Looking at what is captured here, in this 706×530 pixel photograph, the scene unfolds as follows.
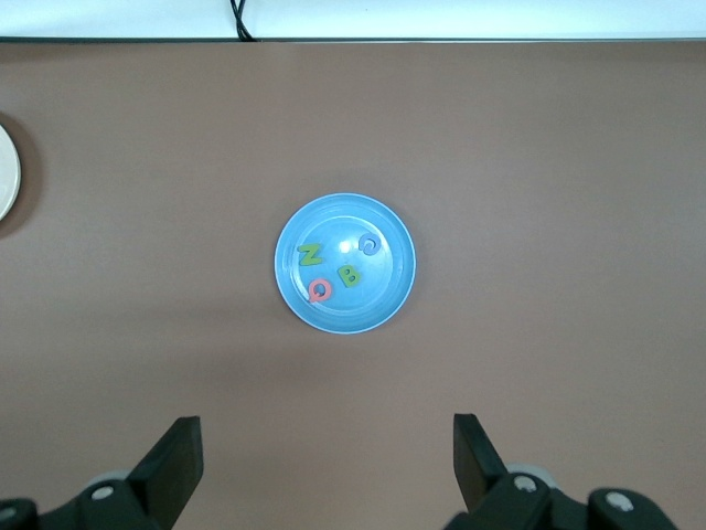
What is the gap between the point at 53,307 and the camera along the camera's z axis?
24.71 inches

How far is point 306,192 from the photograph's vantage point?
0.63 meters

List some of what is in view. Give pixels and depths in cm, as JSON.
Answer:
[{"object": "blue plate", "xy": [345, 316], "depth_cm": 61.6}]

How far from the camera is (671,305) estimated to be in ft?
2.06

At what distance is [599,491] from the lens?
0.326 feet

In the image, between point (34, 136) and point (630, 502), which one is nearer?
point (630, 502)

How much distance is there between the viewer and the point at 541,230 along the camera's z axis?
2.056ft

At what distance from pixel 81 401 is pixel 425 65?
71.3 cm

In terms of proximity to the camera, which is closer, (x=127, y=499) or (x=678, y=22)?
(x=127, y=499)

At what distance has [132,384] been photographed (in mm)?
630

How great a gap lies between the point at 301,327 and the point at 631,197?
52.3cm

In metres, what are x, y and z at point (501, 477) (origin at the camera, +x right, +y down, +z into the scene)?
(0.038, 0.055, 0.110)

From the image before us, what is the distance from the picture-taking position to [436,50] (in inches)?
24.61

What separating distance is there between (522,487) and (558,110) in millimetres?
649

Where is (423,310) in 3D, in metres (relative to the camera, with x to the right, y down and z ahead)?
(0.099, 0.065, 0.628)

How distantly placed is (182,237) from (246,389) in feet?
0.79

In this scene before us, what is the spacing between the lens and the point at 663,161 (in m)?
0.62
